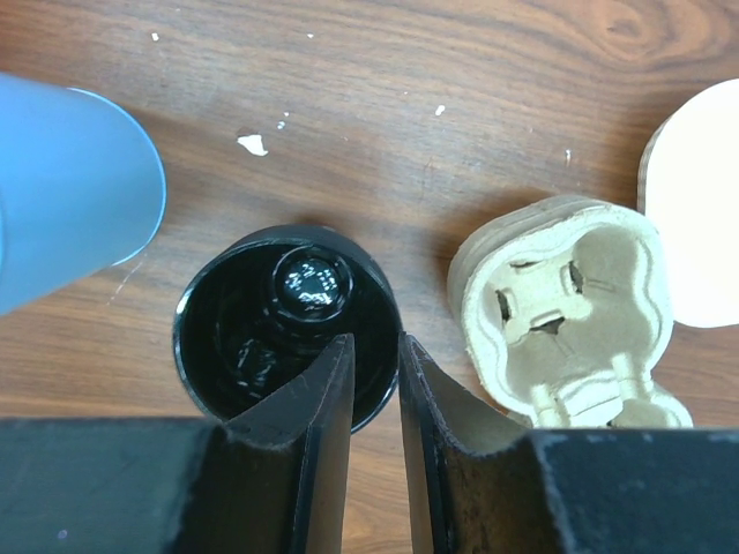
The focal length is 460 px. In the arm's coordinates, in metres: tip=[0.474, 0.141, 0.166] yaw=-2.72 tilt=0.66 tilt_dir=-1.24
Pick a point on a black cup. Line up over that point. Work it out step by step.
Black cup: pixel (291, 287)
Going straight down, the gripper lands at: (365, 284)
Gap right in the picture: about -0.037 m
Gap up in the picture: about -0.002 m
Picture right, in the arm's axes = (cos(yaw), sin(yaw)) = (cos(-2.72), sin(-2.72)) = (-0.912, -0.409)
Picture up, in the arm's axes = (-sin(yaw), cos(yaw)) = (0.409, -0.912)
Move = gap right * picture right + gap up * picture up = -0.037 * (-0.912, -0.409) + (-0.002) * (0.409, -0.912) = (0.033, 0.017) m
New position = tip + move = (0.474, 0.141) + (0.033, 0.017) = (0.507, 0.158) m
Distance to move = sqrt(0.033^2 + 0.017^2) = 0.037 m
Lined up already (within 0.02 m)? 0.037 >= 0.02, so no
